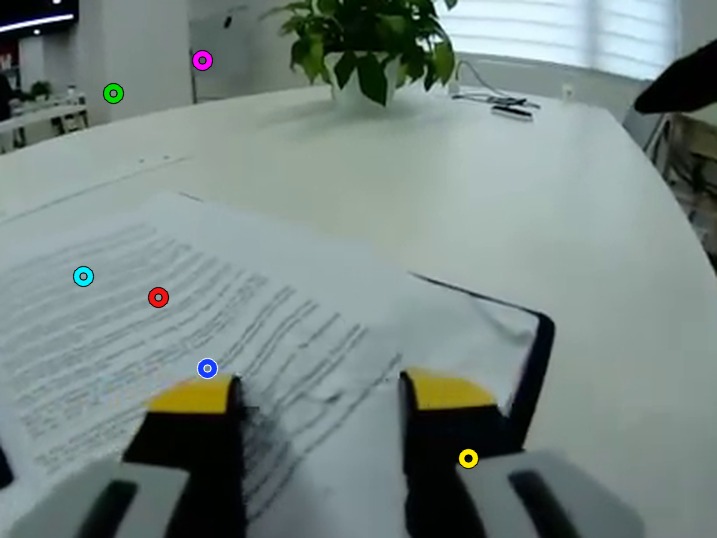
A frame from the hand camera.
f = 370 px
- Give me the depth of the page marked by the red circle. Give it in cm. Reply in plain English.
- 16.1 centimeters from the camera.
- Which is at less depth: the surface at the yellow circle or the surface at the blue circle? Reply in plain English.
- Closer: the surface at the yellow circle
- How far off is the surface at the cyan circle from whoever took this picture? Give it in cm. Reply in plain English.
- I'd say 16.9 centimeters.
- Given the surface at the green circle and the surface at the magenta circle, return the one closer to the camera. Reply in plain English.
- It's the surface at the green circle.
